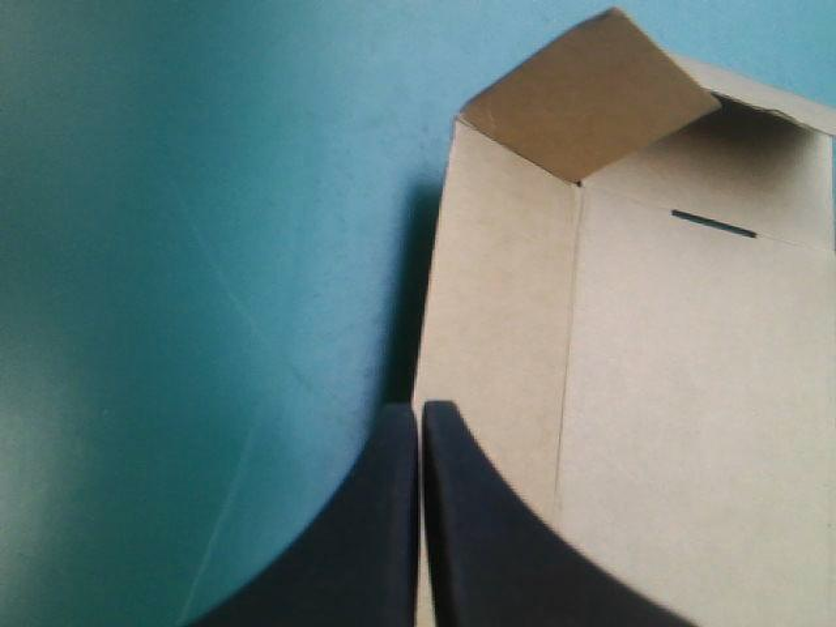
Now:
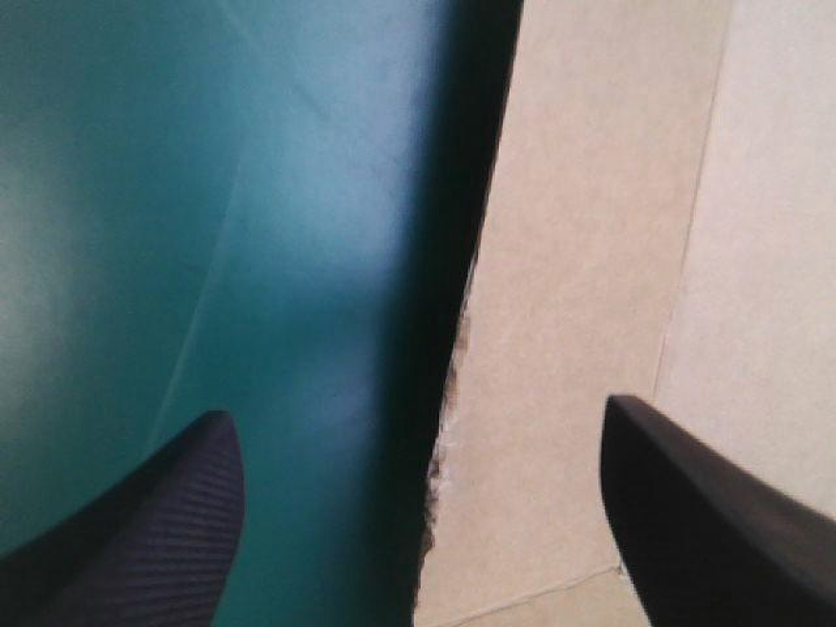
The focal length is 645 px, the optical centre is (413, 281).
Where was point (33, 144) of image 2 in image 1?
[132, 409]
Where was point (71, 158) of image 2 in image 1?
[152, 417]
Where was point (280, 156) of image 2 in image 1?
[279, 411]
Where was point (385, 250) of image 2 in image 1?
[345, 473]
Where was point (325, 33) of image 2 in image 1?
[312, 337]
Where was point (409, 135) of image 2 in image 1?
[362, 396]
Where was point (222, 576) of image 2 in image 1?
on the gripper
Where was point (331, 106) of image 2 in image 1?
[313, 380]
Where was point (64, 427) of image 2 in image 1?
[122, 599]
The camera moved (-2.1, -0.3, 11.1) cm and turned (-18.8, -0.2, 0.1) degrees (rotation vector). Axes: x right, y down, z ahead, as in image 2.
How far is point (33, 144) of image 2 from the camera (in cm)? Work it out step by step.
In image 1: (132, 409)
Lens distortion: small
Without the rotation = (132, 409) rotated by (18.8, 0.2, -0.1) degrees = (138, 196)
Disparity in x = 138 − 33 = 105 px
Pixels from centre = 138 − 413 = -275 px
Depth = (focal length × move right − pixels from centre × move ahead) / disparity = (645 × (-2.1) − (-275) × 11.1) / 105 = (-1354.5 − (-3052.5)) / 105 = 1698 / 105 = 16.2 cm
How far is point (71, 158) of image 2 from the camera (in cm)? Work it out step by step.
In image 1: (152, 417)
Lens distortion: small
Without the rotation = (152, 417) rotated by (18.8, 0.2, -0.1) degrees = (158, 203)
Disparity in x = 158 − 71 = 87 px
Pixels from centre = 158 − 413 = -255 px
Depth = (focal length × move right − pixels from centre × move ahead) / disparity = (645 × (-2.1) − (-255) × 11.1) / 87 = (-1354.5 − (-2830.5)) / 87 = 1476 / 87 = 17.0 cm
